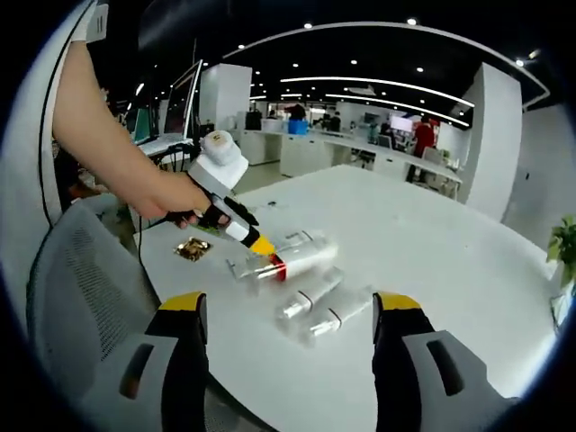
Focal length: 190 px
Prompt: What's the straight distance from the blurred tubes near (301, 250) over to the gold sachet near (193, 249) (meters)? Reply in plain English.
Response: Just about 0.213 m.

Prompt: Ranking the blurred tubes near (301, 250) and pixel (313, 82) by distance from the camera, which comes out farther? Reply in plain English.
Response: Pixel (313, 82) is farther.

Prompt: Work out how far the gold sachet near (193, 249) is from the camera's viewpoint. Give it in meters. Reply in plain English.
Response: Maybe 0.337 m.

